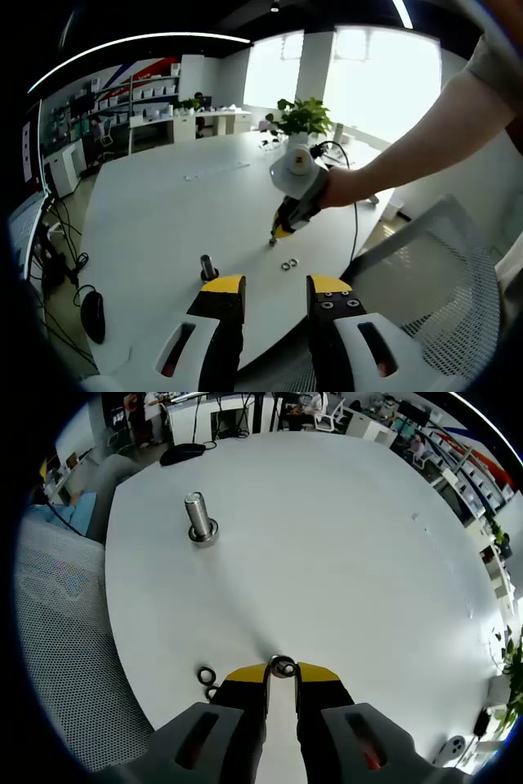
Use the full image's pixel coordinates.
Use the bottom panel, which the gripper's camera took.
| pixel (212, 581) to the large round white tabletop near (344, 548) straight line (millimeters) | 166 |
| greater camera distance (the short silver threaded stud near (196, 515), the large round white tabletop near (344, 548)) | large round white tabletop |
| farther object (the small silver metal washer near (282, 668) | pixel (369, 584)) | pixel (369, 584) |
